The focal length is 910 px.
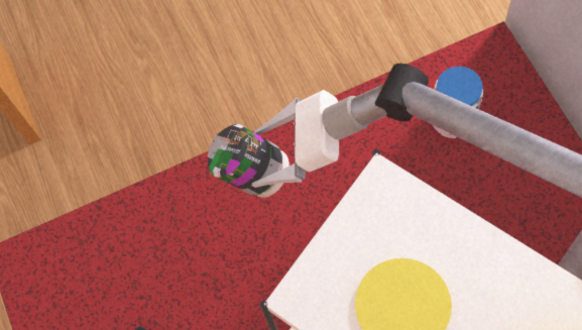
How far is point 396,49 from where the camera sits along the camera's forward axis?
2537 millimetres

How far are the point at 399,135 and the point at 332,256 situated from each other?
72.9 centimetres

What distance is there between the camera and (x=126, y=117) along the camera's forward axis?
2.51 meters

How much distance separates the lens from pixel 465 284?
2.982 ft

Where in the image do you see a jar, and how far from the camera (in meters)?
(245, 159), 1.306 meters

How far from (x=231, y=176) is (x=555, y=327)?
1.860 feet

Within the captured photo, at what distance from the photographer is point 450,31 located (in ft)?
8.36

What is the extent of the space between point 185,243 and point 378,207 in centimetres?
69.2

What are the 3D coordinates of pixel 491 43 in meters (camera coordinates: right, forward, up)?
(0.371, 1.686, 0.224)

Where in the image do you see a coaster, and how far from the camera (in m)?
(402, 305), 0.901 m

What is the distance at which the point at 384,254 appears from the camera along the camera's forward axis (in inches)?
36.47

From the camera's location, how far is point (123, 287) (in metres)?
1.55

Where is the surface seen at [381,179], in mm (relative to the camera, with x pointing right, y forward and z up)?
(96, 959, -15)

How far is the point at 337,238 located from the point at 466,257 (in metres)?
0.13

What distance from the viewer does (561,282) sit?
35.56 inches

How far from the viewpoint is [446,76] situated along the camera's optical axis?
1.52 m
